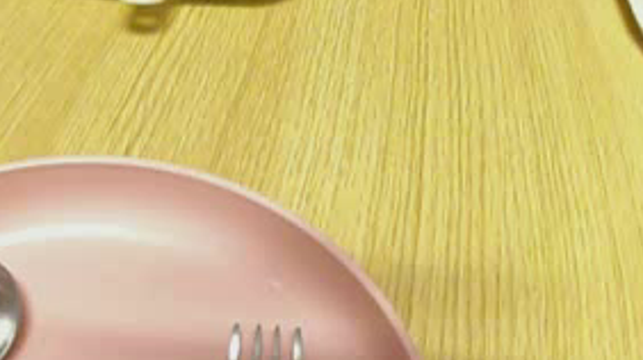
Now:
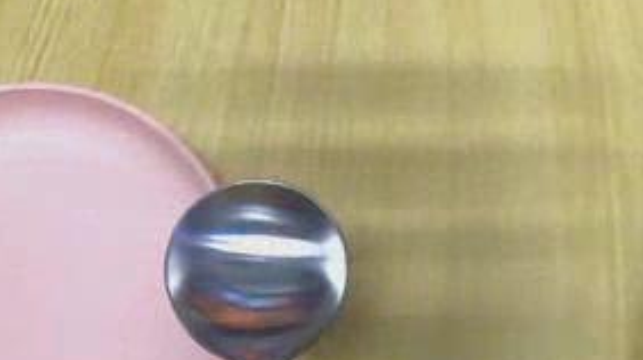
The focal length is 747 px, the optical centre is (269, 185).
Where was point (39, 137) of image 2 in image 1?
[132, 232]
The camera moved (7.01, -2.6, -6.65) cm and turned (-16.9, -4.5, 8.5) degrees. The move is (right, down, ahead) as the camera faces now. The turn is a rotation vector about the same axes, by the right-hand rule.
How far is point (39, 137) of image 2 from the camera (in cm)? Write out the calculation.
Match in image 1: (132, 232)
Lens distortion: too large to triangulate
Depth by eye ≈ 31.1 cm
